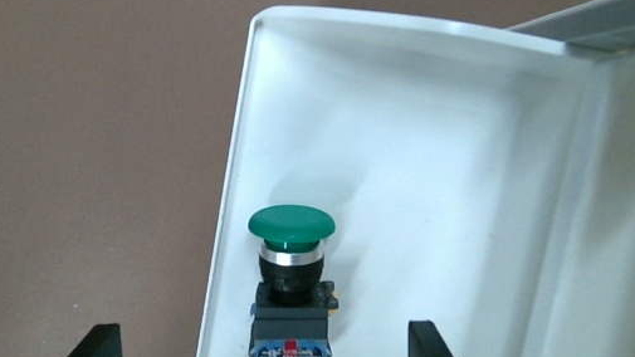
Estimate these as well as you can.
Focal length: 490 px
Compared with the fingertips, the green button sits off to the side by 0.9 centimetres to the right.
Along the gripper's pointing direction, the green button lies ahead of the fingertips by 5.2 centimetres.
